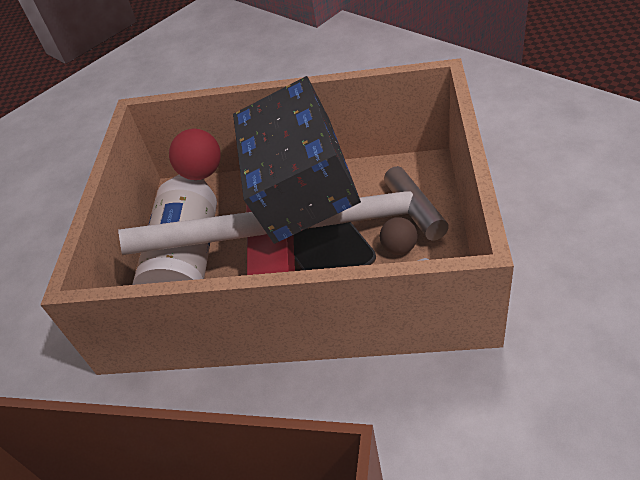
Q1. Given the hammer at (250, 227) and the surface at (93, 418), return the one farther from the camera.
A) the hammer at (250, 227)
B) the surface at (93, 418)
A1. A)

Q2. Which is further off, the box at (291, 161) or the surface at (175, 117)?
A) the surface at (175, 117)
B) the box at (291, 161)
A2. A)

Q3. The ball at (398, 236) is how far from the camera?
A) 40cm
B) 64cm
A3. B)

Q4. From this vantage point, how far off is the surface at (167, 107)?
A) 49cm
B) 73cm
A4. B)

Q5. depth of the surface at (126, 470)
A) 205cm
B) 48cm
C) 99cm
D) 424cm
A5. B)

